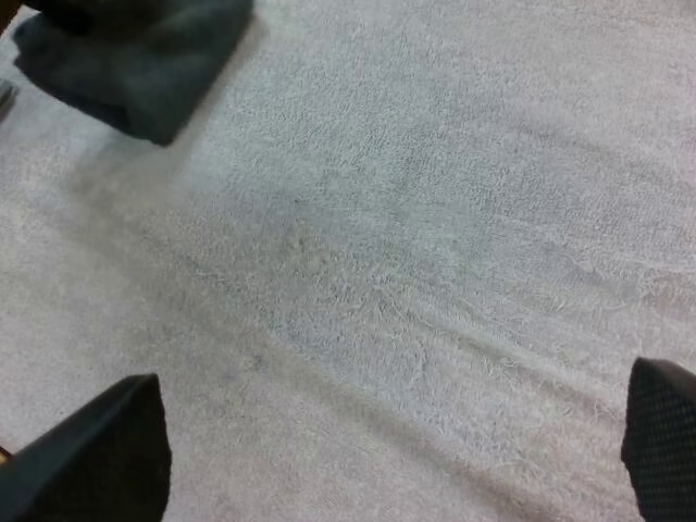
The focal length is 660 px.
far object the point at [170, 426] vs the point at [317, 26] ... The point at [317, 26]
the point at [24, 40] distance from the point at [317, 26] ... 0.22 m
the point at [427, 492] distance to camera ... 0.38 m
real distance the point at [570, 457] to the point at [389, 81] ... 0.30 m
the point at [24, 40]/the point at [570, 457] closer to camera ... The point at [570, 457]
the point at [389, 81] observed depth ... 0.50 m
